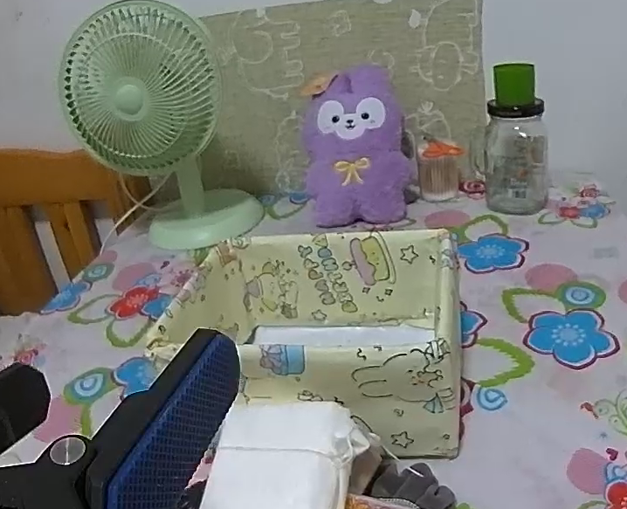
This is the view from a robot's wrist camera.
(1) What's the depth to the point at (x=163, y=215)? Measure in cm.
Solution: 78.0 cm
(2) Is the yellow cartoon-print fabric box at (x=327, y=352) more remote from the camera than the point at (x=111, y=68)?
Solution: No
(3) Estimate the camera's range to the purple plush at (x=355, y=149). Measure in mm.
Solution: 673 mm
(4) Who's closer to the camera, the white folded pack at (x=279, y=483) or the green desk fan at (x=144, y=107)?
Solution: The white folded pack
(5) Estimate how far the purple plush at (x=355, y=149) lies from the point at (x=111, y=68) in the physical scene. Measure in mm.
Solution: 324 mm
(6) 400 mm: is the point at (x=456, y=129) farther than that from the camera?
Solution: Yes
